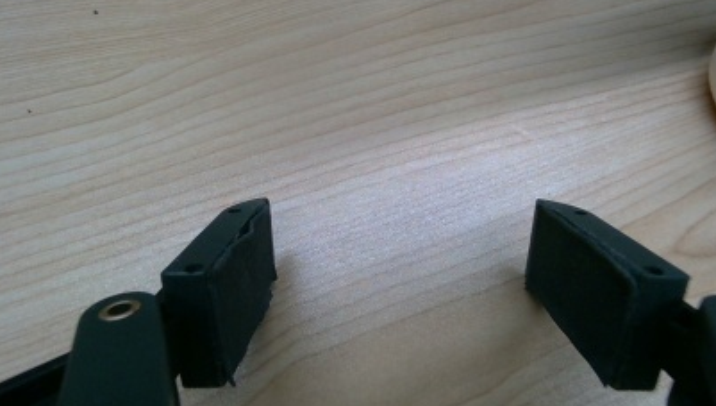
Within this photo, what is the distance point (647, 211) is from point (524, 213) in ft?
0.123

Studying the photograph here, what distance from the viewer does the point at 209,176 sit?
123 mm

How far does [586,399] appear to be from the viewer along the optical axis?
0.090 meters

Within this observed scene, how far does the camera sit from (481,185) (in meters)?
0.120

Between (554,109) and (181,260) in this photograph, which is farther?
(554,109)

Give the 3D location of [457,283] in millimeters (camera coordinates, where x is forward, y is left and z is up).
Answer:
(105, -27, -22)

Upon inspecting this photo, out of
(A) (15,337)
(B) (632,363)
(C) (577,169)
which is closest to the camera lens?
(B) (632,363)

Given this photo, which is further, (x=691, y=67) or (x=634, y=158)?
(x=691, y=67)

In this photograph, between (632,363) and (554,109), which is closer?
(632,363)

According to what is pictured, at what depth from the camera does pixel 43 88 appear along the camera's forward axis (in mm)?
143

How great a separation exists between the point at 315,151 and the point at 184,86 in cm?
5.8

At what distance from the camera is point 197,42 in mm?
154

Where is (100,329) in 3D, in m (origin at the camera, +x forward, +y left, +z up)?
(0.057, 0.038, -0.019)

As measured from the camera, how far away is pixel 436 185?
0.120 m

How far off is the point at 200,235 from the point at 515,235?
8.4 cm

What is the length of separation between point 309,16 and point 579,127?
11.3 cm

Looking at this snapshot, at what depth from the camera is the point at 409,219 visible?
0.376 ft

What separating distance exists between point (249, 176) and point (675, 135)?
14.3 cm

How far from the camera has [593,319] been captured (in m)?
0.069

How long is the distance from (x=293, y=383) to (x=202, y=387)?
30 millimetres

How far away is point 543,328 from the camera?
9.9cm

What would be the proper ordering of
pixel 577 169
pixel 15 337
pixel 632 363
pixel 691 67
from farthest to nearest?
pixel 691 67
pixel 577 169
pixel 15 337
pixel 632 363

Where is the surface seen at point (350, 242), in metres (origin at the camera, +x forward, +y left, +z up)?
(0.111, 0.002, -0.011)
